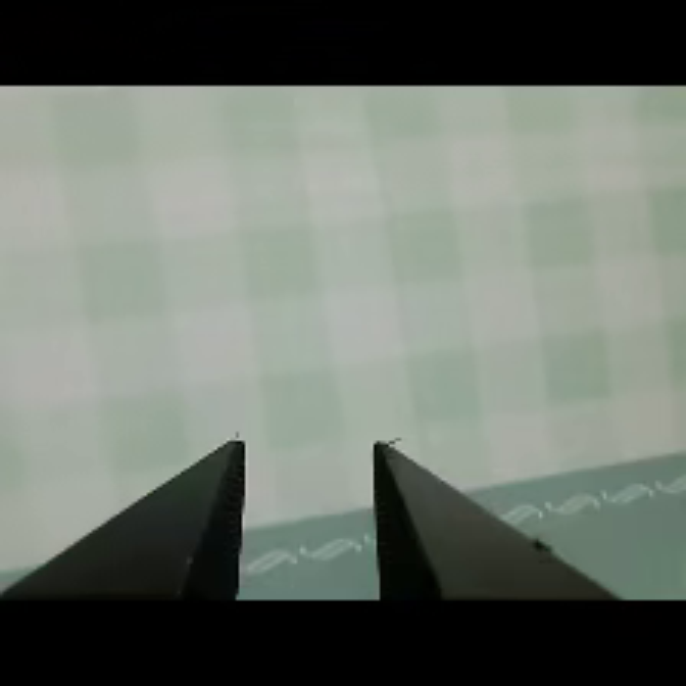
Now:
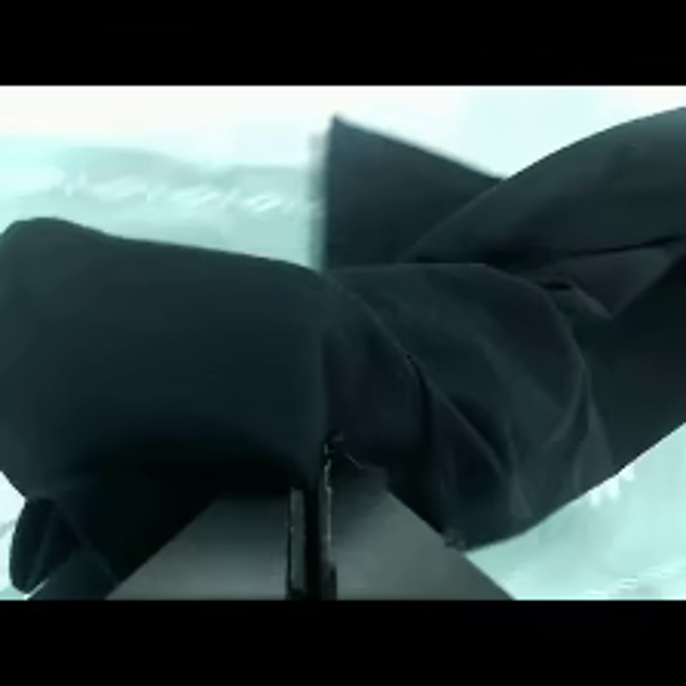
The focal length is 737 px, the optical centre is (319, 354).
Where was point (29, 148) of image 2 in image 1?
[265, 543]
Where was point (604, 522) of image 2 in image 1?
out of view
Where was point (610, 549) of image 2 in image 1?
out of view
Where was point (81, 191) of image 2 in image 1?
[307, 568]
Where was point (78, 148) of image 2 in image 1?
[302, 531]
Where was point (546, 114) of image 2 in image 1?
out of view
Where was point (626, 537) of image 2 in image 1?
out of view
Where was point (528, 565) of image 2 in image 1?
out of view
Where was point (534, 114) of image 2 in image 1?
out of view
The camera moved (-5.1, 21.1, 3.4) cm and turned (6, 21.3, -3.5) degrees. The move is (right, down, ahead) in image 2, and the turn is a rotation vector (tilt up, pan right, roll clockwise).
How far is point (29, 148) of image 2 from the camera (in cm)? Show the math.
In image 1: (265, 543)
Lens distortion: small
With the camera's turn undone = (265, 543) rotated by (-6, -21.3, 3.5) degrees = (-57, 641)
Disparity in y = 641 - 148 = 493 px
Pixels from centre = 641 - 354 = 287 px
Depth = (focal length · move down - pixels from centre · move ahead) / disparity = (737 · 21.1 - 287 · 3.4) / 493 = (15550.7 - 975.8) / 493 = 14574.9 / 493 = 29.6 cm
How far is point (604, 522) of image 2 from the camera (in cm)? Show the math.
In image 1: out of view, so can't triangulate
Depth ≈ 45.8 cm
